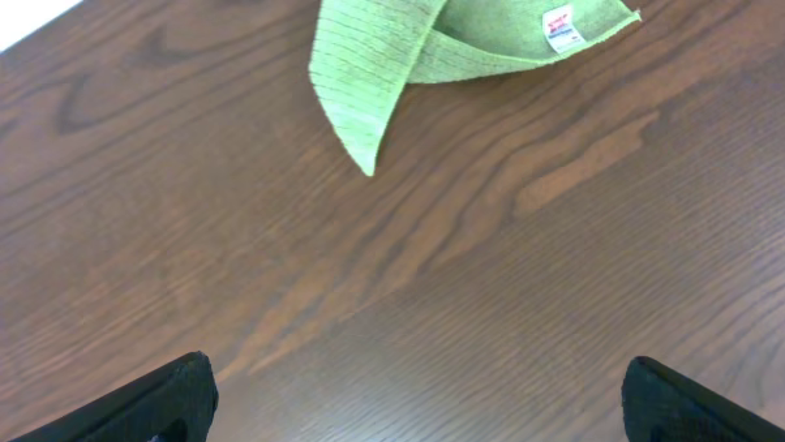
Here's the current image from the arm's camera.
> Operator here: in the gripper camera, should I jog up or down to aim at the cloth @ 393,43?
Up
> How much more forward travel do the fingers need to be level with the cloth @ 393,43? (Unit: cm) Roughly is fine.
25 cm
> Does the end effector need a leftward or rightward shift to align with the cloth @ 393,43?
Left
